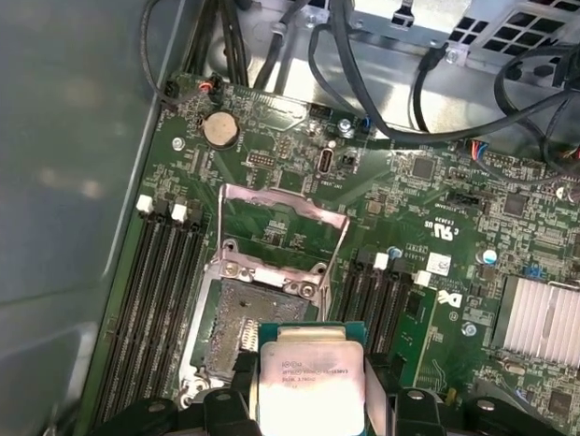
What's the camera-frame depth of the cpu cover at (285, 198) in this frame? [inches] Somewhere near 8.7 in.
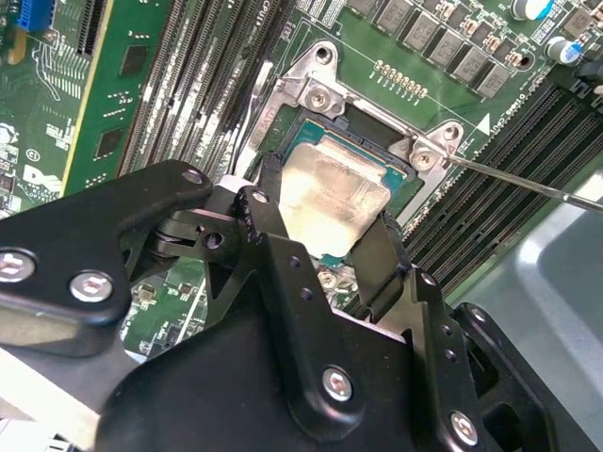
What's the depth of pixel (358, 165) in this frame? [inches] Somewhere near 5.4 in.
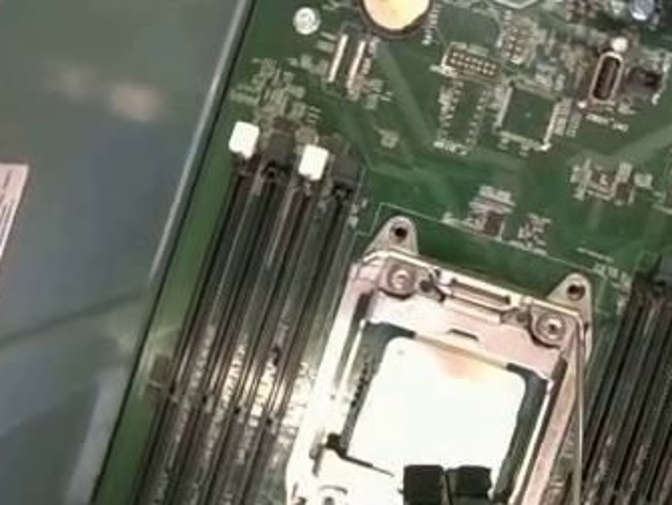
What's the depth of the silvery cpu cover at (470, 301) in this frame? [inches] Somewhere near 9.2 in.
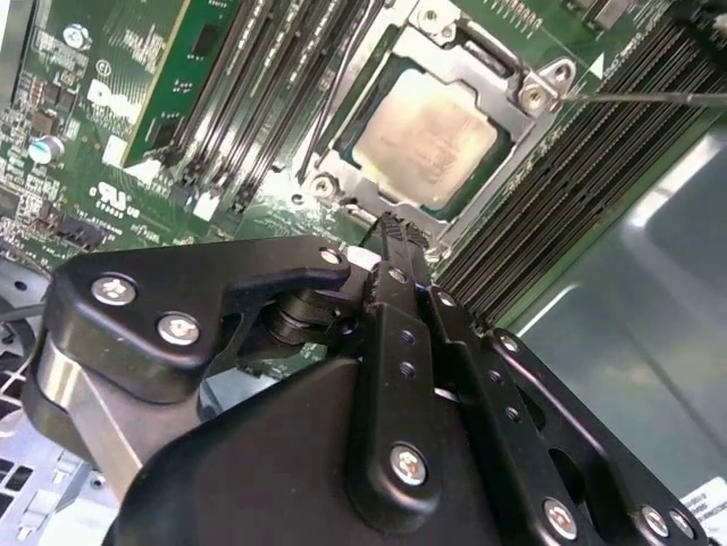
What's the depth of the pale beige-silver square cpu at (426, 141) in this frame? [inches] Somewhere near 6.5 in.
